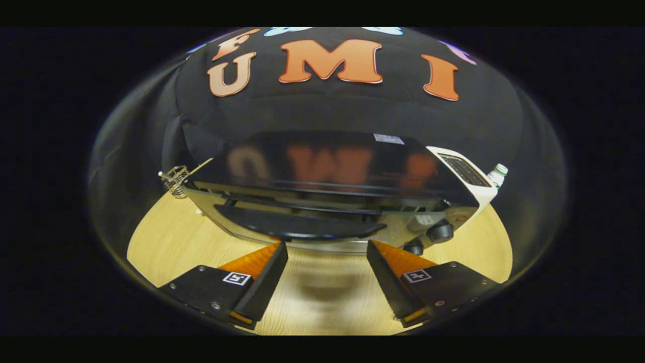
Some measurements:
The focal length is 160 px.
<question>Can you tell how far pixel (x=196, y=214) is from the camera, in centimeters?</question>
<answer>37.0 centimeters.</answer>
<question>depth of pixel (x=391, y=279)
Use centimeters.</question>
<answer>8.4 centimeters.</answer>
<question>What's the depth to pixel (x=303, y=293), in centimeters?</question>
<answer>22.4 centimeters.</answer>
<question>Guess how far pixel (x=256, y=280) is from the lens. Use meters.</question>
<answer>0.081 meters.</answer>
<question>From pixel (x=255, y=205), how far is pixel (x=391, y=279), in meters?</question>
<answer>0.142 meters.</answer>
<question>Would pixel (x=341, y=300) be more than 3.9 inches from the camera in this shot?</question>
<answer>Yes.</answer>
